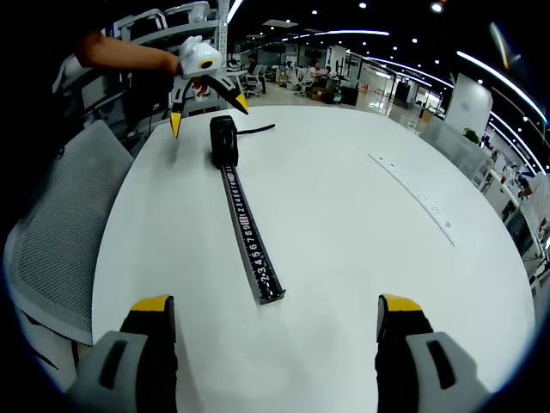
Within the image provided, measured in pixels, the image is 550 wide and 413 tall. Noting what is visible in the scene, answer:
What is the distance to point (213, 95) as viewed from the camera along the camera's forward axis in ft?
3.356

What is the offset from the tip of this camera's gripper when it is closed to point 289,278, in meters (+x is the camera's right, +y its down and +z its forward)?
(0.008, 0.007, 0.057)

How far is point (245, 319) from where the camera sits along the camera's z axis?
0.490 feet

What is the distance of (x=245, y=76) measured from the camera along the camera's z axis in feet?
10.834

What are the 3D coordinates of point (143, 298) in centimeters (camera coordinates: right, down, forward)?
(-14.9, 9.5, 14.5)

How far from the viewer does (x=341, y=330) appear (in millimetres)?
143

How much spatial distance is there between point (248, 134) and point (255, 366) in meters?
0.452

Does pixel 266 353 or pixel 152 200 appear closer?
pixel 266 353

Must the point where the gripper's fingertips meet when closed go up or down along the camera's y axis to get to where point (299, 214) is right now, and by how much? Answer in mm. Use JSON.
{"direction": "up", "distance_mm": 60}

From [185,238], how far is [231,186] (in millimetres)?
104

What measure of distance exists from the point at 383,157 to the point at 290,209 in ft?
1.078

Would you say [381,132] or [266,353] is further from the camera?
[381,132]

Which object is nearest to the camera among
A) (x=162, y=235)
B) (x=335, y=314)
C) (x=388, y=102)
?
(x=335, y=314)

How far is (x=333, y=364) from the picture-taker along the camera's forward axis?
0.119 metres

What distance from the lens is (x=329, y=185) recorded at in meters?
0.295

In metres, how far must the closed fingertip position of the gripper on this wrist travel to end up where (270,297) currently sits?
0.035

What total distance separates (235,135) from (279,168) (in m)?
0.099

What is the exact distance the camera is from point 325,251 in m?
0.207

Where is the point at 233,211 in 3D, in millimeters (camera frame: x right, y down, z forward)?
(-58, -2, 234)

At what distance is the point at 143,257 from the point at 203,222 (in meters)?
0.096

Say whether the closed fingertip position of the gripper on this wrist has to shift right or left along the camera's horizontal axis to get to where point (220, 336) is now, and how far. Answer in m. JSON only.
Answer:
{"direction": "left", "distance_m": 0.057}

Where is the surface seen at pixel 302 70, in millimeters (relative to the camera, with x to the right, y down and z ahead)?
(695, -3869, 3801)

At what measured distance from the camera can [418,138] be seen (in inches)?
25.59

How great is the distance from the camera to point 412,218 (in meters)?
0.255

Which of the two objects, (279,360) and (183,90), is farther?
(183,90)

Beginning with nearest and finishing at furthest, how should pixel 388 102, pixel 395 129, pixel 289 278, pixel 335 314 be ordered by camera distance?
pixel 335 314 < pixel 289 278 < pixel 395 129 < pixel 388 102

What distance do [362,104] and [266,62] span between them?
3.167m
